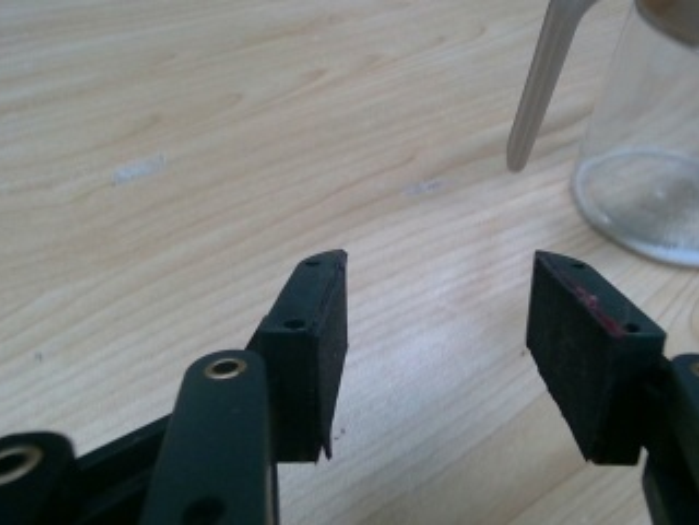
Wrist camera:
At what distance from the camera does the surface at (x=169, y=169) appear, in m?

Its depth is about 0.218 m.

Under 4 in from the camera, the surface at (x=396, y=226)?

no

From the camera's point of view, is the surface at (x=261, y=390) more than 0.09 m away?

no

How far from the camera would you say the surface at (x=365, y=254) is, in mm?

Close to 179 mm.

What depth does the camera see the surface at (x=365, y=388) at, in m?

0.144 m.

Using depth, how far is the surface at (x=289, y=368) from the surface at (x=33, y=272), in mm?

Roughly 151 mm.

